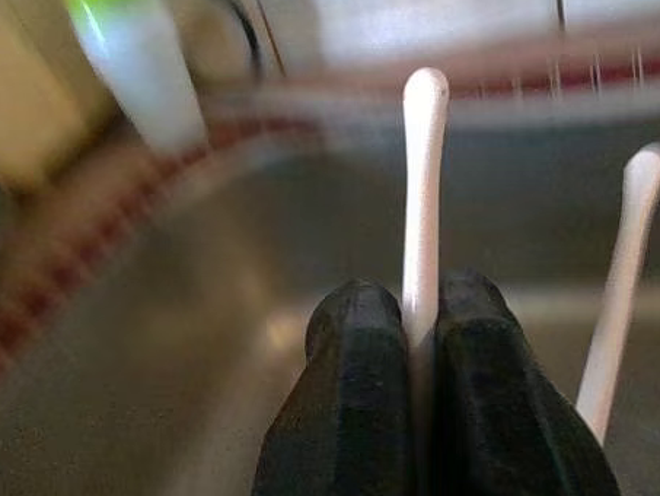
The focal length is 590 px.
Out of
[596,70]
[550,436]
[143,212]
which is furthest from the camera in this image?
[143,212]

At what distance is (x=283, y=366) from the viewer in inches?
15.43

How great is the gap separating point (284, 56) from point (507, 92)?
0.173 m

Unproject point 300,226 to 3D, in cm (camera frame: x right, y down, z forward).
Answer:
(-1.8, -1.3, 37.2)

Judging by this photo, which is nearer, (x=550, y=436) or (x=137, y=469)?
(x=550, y=436)

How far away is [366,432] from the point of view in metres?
0.059

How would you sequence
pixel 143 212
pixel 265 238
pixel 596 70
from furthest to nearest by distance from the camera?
pixel 265 238 > pixel 143 212 > pixel 596 70

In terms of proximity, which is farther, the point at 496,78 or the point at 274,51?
the point at 274,51

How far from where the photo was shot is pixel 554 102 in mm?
285

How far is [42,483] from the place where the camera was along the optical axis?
26.0 cm

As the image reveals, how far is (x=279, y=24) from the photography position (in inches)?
15.65

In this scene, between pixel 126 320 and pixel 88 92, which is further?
pixel 88 92

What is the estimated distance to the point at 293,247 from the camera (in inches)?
14.94

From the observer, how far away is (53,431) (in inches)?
10.56

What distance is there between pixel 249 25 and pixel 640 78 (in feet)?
0.762

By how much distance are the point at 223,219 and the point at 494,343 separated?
0.304 m

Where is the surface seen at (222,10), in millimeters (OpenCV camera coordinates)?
(-72, -158, 396)

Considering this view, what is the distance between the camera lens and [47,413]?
26.7cm

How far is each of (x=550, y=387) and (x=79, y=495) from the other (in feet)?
0.893

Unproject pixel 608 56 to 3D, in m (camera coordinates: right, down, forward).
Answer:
(0.147, -0.101, 0.301)

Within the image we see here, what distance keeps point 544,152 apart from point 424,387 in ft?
0.828

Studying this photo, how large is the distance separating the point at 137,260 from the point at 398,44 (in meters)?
0.213

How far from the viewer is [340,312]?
0.080m
